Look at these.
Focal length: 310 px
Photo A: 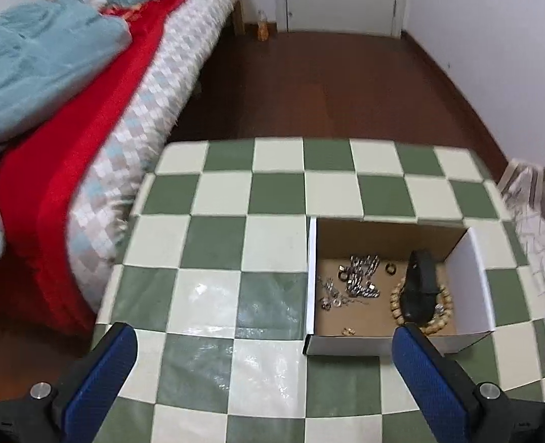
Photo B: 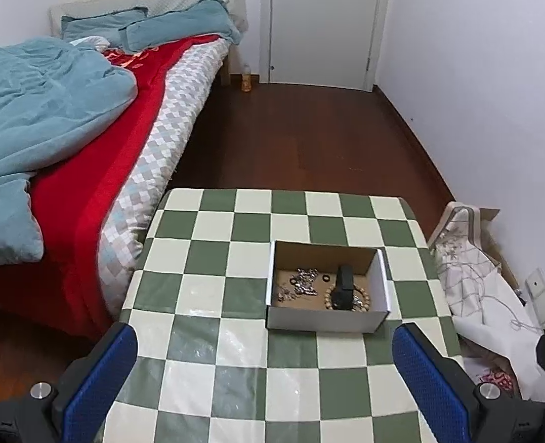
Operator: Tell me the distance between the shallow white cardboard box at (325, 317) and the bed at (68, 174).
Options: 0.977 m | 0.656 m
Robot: 0.656 m
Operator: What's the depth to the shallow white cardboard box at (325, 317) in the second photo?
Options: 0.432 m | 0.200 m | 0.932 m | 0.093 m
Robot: 0.432 m
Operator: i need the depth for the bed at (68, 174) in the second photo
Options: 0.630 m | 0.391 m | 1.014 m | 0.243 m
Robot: 0.630 m
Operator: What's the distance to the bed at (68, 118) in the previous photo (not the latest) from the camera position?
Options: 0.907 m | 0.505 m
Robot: 0.505 m
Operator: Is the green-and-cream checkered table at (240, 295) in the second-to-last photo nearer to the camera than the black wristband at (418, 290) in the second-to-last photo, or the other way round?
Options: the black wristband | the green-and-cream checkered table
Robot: the black wristband
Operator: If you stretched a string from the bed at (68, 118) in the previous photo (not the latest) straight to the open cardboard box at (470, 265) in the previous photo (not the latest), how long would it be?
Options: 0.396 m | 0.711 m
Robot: 0.711 m
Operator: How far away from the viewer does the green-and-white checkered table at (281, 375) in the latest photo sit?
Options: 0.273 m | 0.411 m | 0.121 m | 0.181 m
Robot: 0.411 m
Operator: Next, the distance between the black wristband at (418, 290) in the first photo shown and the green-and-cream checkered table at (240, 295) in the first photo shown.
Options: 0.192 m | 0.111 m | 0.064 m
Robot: 0.192 m
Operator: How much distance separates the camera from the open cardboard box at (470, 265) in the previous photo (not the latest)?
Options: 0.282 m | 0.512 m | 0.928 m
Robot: 0.282 m
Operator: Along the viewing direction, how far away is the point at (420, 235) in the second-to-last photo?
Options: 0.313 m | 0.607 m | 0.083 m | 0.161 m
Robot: 0.313 m
